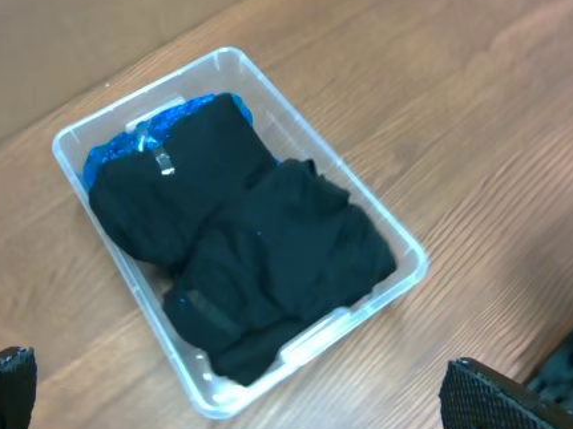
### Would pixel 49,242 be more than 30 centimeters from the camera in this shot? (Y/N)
Y

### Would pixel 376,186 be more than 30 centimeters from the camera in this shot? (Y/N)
Y

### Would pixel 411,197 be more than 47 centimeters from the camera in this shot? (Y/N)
Y

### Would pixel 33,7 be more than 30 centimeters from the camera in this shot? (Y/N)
Y

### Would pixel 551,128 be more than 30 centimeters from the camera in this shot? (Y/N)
Y

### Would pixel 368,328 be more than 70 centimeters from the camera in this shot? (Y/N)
N

